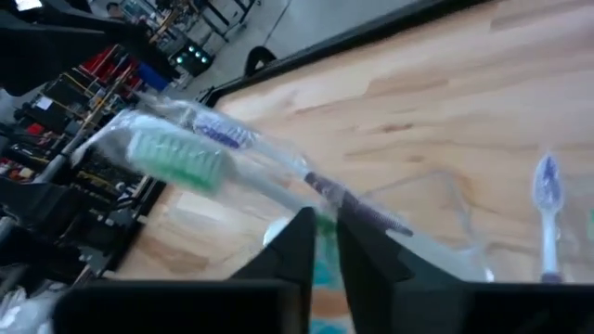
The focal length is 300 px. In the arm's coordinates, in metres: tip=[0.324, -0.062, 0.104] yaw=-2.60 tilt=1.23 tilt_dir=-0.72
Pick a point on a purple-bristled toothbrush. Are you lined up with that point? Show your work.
Purple-bristled toothbrush: at (548, 191)
Spot straight below the gripper: (448, 305)
Gap right in the picture: about 0.073 m
Gap up in the picture: about 0.048 m
Picture right, in the arm's axes = (cos(yaw), sin(yaw)) = (cos(-2.60), sin(-2.60)) = (-0.857, -0.516)
Picture up, in the arm's axes = (-sin(yaw), cos(yaw)) = (0.516, -0.857)
Move = gap right * picture right + gap up * picture up = 0.073 * (-0.857, -0.516) + 0.048 * (0.516, -0.857) = (-0.038, -0.079) m
New position = tip + move = (0.324, -0.062) + (-0.038, -0.079) = (0.286, -0.141) m
Distance to move = sqrt((-0.038)^2 + (-0.079)^2) = 0.088 m
Lined up (within 0.02 m)? 0.088 >= 0.02, so no
